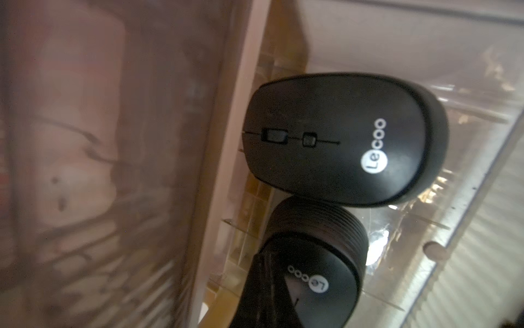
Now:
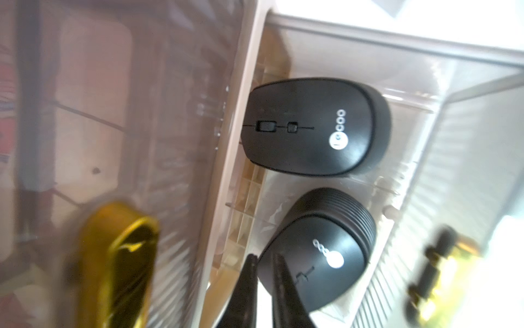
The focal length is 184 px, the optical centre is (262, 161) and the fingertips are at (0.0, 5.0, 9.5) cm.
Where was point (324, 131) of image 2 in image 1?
[354, 148]
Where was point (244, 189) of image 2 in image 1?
[248, 205]
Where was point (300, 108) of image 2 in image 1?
[322, 115]
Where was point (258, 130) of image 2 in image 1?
[264, 139]
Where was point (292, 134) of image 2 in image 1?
[308, 148]
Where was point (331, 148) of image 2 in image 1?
[363, 172]
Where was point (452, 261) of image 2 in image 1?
out of view
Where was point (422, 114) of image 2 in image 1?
[486, 123]
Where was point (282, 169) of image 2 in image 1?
[294, 192]
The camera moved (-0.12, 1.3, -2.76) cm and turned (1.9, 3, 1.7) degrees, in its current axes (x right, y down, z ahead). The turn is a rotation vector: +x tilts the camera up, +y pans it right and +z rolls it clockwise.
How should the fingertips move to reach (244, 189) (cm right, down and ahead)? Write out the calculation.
Same point in image 1: (248, 205)
Lens distortion: small
Corrected for the turn = (248, 205) rotated by (-1.9, -3, -1.7) degrees = (240, 212)
Disparity in y = 212 − 189 = 23 px
Pixels from centre = 212 − 161 = 51 px
Depth = (focal length × move down − pixels from centre × move ahead) ÷ disparity = (184 × 1.3 − 51 × (-2.76)) ÷ 23 = (239.2 − (-140.76)) ÷ 23 = 379.96 ÷ 23 = 16.5 cm
Right of the camera = (x − centre x) × depth ÷ focal length = (244 − 262) × 16.5 ÷ 184 = -1.6 cm
Down from the camera = (y − centre y) × depth ÷ focal length = (189 − 161) × 16.5 ÷ 184 = 2.5 cm
From the fingertips = (right, down, depth) − fingertips = (-1.6, 2.5, 16.5) − (0.0, 5.0, 9.5) = (-1.6, -2.5, 7.0) cm
Between the fingers? no
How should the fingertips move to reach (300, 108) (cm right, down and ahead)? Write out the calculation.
Same point in image 1: (322, 115)
Lens distortion: small, but non-square pixels can throw off triangulation
Estimated depth ≈ 11.7 cm
Right of the camera ≈ 2.5 cm
Down from the camera ≈ -3.1 cm
From the fingertips = (right, down, depth) − fingertips = (2.5, -3.1, 11.7) − (0.0, 5.0, 9.5) = (2.5, -8.1, 2.2) cm
Between the fingers? no
